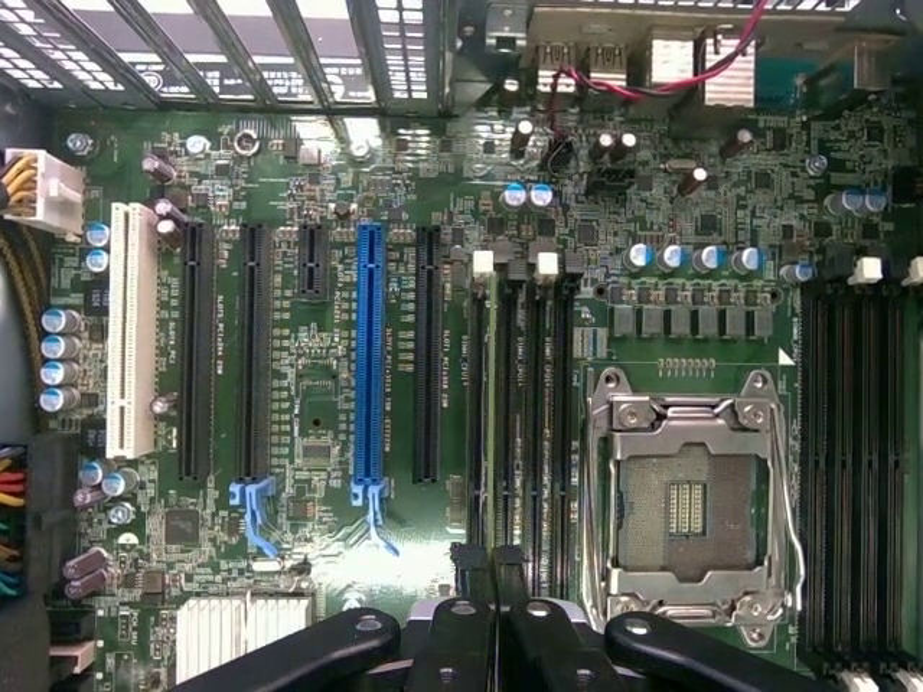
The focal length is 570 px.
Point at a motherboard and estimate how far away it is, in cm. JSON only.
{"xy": [488, 327], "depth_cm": 20.5}
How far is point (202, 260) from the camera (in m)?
0.201
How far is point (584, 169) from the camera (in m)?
0.210
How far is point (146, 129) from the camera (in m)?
0.204
